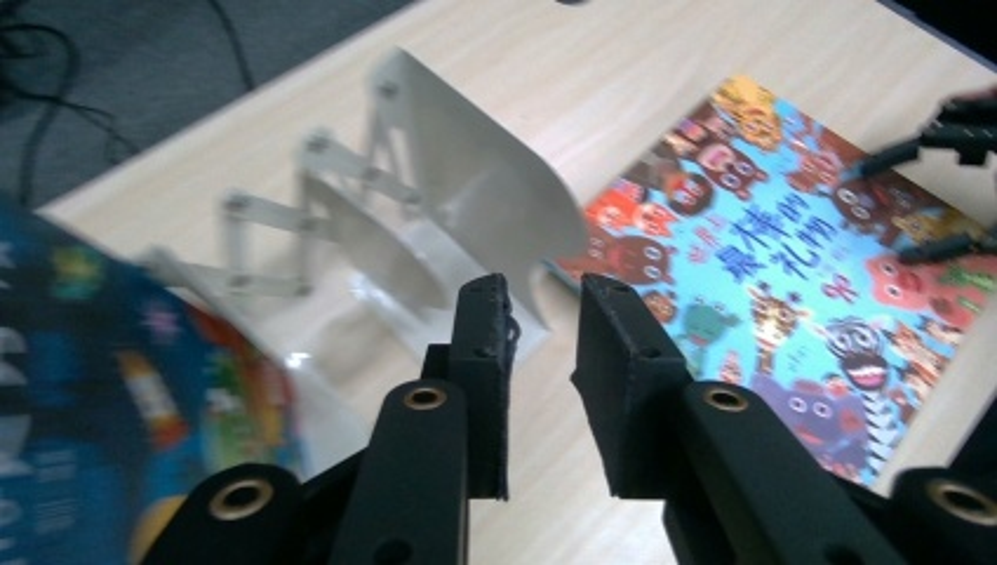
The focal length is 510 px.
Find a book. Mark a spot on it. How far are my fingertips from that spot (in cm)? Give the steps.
Where the fingertips would meet: pixel (541, 316), depth ≈ 11.4 cm
Book: pixel (753, 241), depth ≈ 38.7 cm
Ahead = object depth − fingertip depth = 38.7 − 11.4 = 27.3 cm
Right of the fingertips ≈ 18.4 cm
Down from the fingertips ≈ -3.9 cm
Total distance = √(ahead² + right² + down²) = √(27.3² + 18.4² + (-3.9)²) = 33.2 cm
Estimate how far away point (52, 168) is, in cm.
119.1
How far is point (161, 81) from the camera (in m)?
1.306
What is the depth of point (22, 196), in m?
1.157
